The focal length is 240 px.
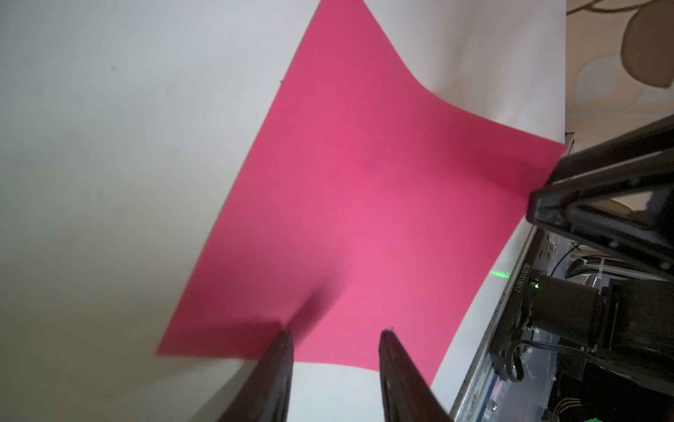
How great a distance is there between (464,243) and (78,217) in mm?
200

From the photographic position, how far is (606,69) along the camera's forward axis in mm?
359

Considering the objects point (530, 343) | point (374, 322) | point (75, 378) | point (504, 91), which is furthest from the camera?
point (530, 343)

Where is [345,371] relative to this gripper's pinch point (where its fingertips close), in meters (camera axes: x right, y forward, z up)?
(0.005, 0.028, -0.029)

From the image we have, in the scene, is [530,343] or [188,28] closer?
[188,28]

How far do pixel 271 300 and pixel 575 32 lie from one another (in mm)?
544

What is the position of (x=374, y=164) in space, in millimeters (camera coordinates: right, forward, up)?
(19, 114, 21)

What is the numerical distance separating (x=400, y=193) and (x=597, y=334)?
293 millimetres

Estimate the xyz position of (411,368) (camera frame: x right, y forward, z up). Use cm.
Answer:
(2.4, 7.4, -4.6)

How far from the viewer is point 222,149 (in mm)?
74

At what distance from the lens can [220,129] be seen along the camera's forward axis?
0.073 meters

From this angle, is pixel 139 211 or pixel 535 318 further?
pixel 535 318

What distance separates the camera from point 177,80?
6.5cm

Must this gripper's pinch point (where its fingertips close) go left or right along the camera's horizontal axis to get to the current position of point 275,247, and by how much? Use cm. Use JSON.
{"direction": "left", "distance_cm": 2.3}

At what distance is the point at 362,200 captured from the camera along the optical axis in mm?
112

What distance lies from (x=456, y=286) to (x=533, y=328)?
19.9 cm

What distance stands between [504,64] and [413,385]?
0.790 ft

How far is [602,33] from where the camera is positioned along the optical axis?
0.339 m

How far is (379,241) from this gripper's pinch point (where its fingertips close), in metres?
0.050

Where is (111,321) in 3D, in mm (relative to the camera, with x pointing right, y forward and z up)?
(-61, 64, -28)

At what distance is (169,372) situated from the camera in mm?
74

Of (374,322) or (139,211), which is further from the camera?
(374,322)

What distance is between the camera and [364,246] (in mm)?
118

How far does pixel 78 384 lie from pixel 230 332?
0.124 ft

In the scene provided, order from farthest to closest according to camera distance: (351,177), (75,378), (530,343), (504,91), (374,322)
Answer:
(530,343)
(504,91)
(374,322)
(351,177)
(75,378)

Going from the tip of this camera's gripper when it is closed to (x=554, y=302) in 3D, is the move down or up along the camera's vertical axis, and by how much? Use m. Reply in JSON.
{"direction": "down", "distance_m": 0.048}

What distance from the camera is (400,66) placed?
0.117m
